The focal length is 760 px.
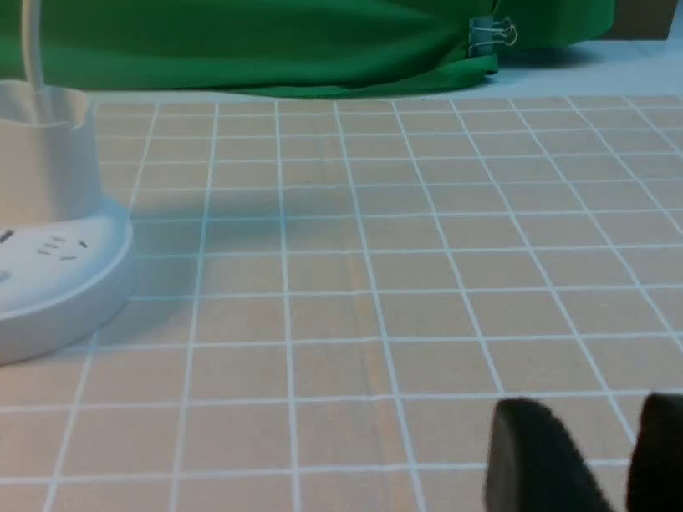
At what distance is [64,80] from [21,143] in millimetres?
260

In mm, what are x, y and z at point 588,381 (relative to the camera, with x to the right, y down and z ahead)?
(116, 59, 362)

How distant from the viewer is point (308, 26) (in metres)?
0.62

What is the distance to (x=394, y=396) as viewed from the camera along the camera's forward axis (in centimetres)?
34.8

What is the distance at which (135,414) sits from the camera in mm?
330

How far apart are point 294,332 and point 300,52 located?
32.3cm

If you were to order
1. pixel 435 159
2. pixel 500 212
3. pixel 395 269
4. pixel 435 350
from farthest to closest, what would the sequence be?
pixel 435 159
pixel 500 212
pixel 395 269
pixel 435 350

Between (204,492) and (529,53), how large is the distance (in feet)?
1.86

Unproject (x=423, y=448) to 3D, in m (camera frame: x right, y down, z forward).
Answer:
(0.035, 0.082, 0.323)

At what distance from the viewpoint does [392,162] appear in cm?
53.7

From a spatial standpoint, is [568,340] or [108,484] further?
[568,340]

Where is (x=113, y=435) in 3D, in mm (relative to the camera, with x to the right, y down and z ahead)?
(-97, 77, 321)

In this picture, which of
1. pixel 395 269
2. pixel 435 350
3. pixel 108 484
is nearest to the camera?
pixel 108 484

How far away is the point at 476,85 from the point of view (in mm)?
660

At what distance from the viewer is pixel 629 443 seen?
332 mm

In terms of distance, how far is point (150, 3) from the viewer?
0.59 meters

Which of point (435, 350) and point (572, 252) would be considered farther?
point (572, 252)

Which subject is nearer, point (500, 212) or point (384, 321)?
point (384, 321)

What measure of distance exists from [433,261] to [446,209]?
6.0 cm

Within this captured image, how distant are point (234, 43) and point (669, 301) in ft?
1.27

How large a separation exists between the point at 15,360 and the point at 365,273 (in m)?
0.19

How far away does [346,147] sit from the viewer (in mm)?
554

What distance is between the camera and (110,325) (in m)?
0.38
